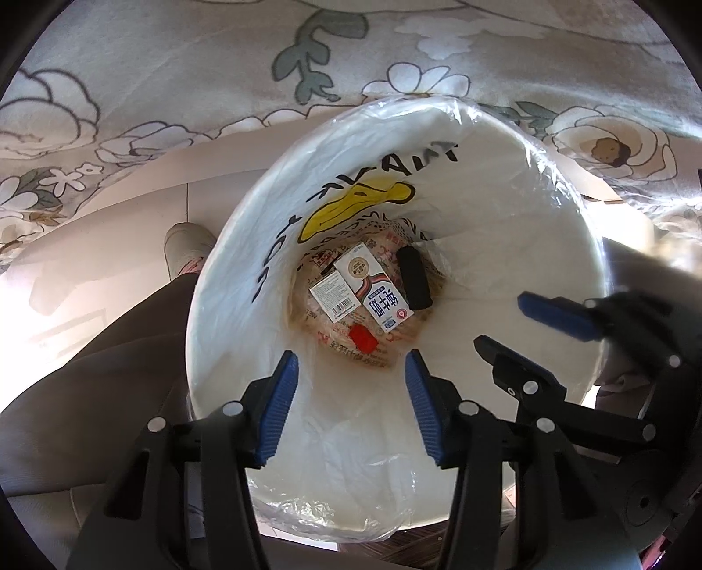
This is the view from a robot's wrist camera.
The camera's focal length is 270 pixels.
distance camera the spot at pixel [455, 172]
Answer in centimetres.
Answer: Roughly 14.9 cm.
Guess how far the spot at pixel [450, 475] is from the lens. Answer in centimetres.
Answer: Roughly 16.2 cm.
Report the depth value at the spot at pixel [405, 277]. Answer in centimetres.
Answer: Roughly 34.7 cm.
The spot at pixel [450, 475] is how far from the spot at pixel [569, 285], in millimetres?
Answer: Roughly 167 mm.
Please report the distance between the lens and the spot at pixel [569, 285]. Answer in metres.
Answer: Roughly 0.145 m.
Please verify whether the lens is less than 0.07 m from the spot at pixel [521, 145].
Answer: Nope.
